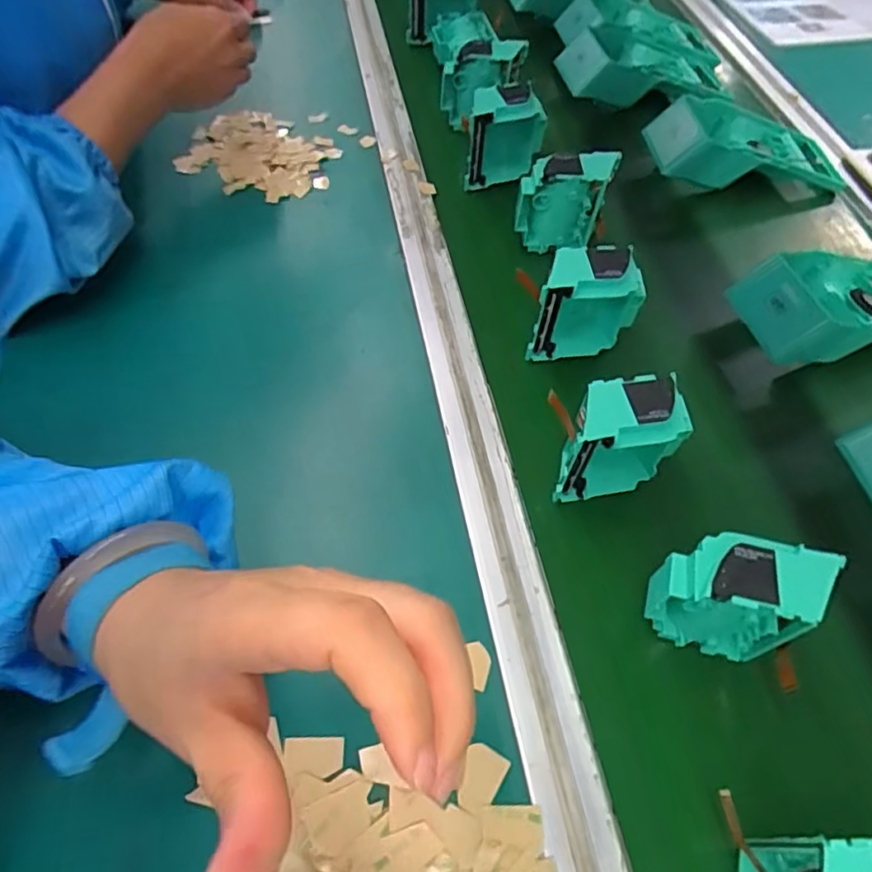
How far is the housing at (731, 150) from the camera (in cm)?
59.4
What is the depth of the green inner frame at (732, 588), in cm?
32.3
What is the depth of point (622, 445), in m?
0.359
